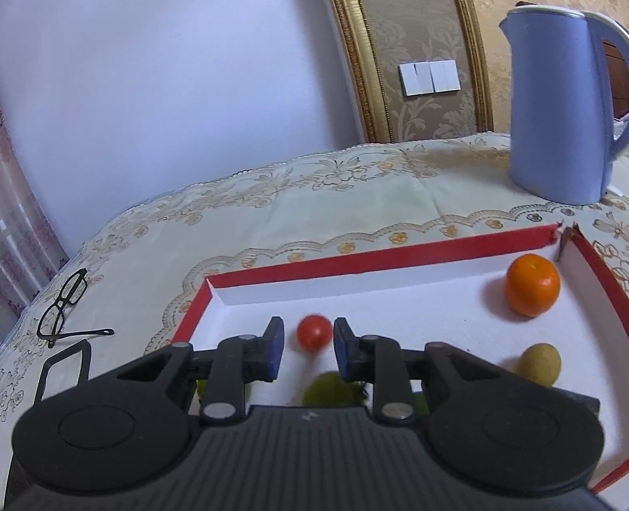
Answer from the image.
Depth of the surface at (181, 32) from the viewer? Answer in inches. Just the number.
24.3

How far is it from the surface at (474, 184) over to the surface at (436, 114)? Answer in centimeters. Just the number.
50.9

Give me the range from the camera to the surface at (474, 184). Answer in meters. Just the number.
0.341

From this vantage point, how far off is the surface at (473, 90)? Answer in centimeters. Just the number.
68.9

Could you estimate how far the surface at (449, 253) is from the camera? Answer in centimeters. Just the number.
21.3

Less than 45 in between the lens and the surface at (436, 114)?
Yes

